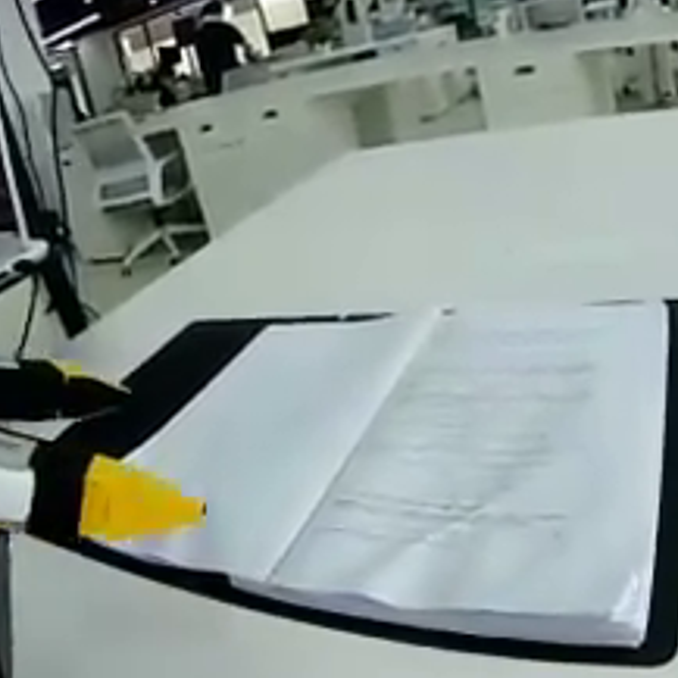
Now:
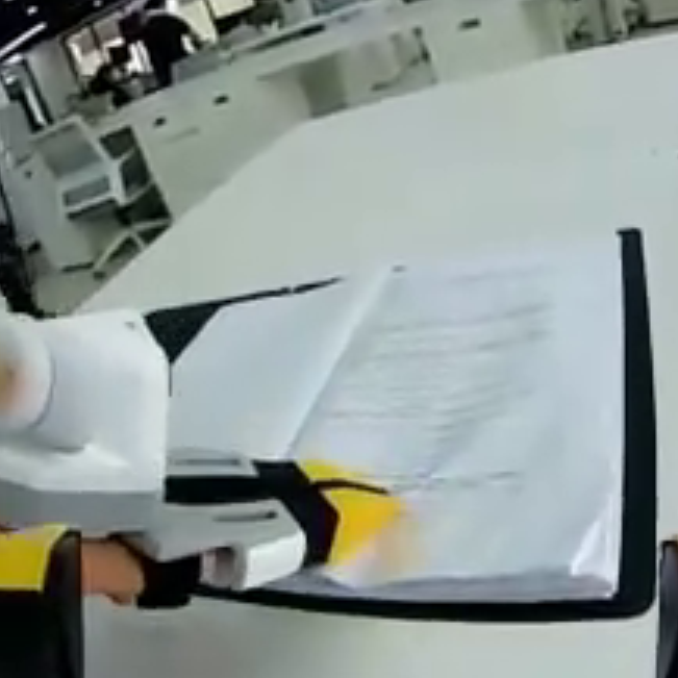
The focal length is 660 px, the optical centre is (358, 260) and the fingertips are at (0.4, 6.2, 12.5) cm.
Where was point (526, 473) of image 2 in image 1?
[570, 519]
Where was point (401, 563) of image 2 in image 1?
[445, 593]
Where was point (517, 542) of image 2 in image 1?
[557, 584]
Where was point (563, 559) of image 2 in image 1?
[601, 606]
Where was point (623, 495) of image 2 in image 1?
[656, 553]
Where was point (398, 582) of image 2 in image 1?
[441, 611]
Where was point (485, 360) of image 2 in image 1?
[533, 410]
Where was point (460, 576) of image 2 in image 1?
[502, 611]
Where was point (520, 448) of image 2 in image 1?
[564, 496]
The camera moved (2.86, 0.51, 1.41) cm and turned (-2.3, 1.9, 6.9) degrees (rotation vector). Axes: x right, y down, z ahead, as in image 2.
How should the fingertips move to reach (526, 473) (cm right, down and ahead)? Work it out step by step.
Match in image 1: (570, 519)
Lens distortion: too large to triangulate
Estimated depth ~ 28.4 cm
Right of the camera ~ 7.7 cm
Down from the camera ~ 9.7 cm
From the fingertips = (right, down, depth) - fingertips = (7.7, 9.7, 28.4) - (0.4, 6.2, 12.5) = (7.3, 3.5, 15.9) cm
Would closing now pinch that exact spot? no
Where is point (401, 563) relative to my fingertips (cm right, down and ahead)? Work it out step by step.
Match in image 1: (445, 593)
Lens distortion: too large to triangulate
Estimated depth ~ 26.3 cm
Right of the camera ~ 1.9 cm
Down from the camera ~ 13.1 cm
From the fingertips = (right, down, depth) - fingertips = (1.9, 13.1, 26.3) - (0.4, 6.2, 12.5) = (1.5, 6.9, 13.8) cm
Would closing now pinch that exact spot? no
